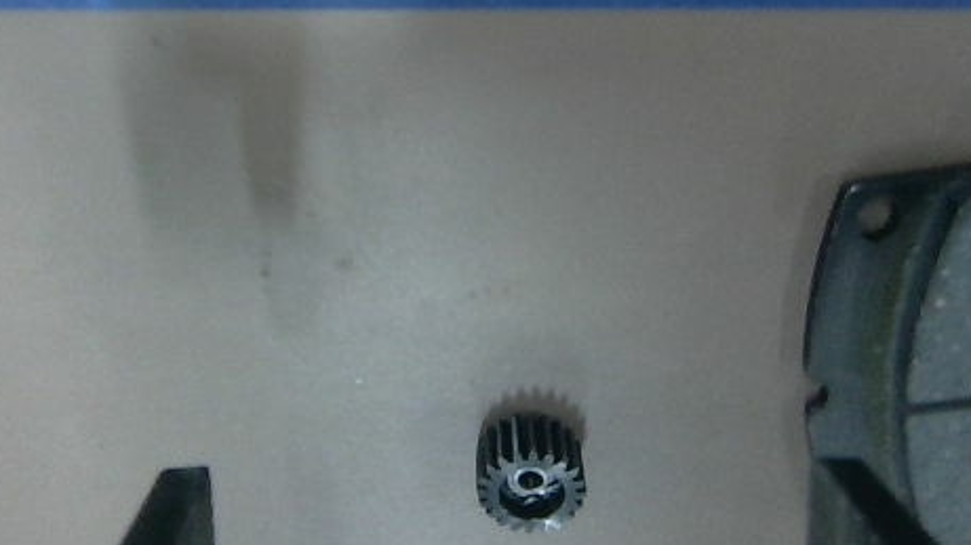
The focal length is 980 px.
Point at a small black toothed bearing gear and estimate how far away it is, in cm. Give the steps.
Location: (529, 457)
Edges: (530, 415), (530, 531)
Size in pixels = 531 - 415 = 116 px
Physical size ≈ 2.3 cm
Distance from the camera = focal length · physical size / size in pixels = 980 · 2.3 / 116 = 19.4 cm
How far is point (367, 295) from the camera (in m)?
0.188
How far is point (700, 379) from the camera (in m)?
0.194
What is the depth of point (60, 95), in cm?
17.2
